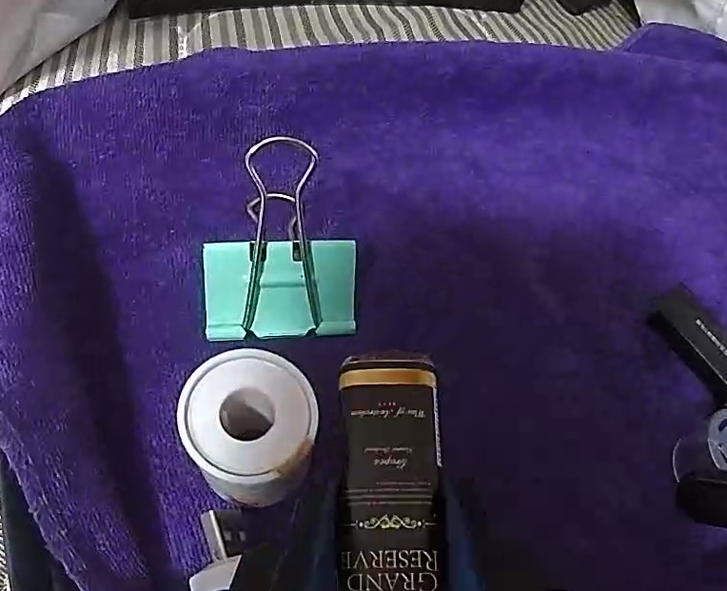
Prompt: How do the spot at (231,228) and the spot at (245,353) compare, which is closer to the camera?
Response: The spot at (245,353)

Prompt: How do the spot at (189,534) and the spot at (654,188) compare, which is closer to the camera?
Response: The spot at (189,534)

Prompt: How do the spot at (458,352) and the spot at (43,240) compare, which is closer to the camera?
Response: The spot at (43,240)

Prompt: i need the depth for the spot at (497,376)
A rough figure will do.
Response: 17 centimeters

